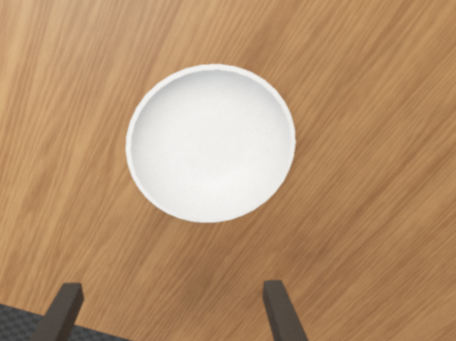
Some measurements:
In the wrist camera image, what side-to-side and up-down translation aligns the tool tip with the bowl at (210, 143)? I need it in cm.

2 centimeters right and 3 centimeters up.

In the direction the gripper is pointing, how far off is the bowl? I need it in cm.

13 centimeters.

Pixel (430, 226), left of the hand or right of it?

Right.

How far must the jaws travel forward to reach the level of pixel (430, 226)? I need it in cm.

14 centimeters.

